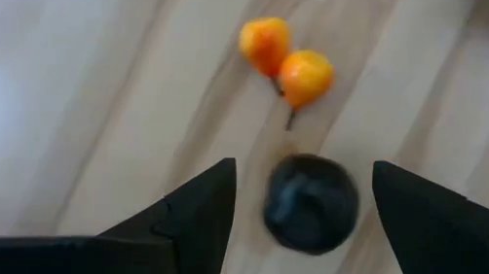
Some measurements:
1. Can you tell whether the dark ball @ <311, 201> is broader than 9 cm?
nope
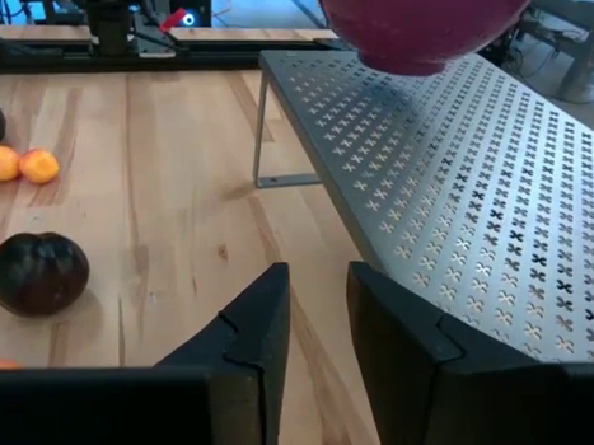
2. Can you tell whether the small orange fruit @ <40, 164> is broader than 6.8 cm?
nope
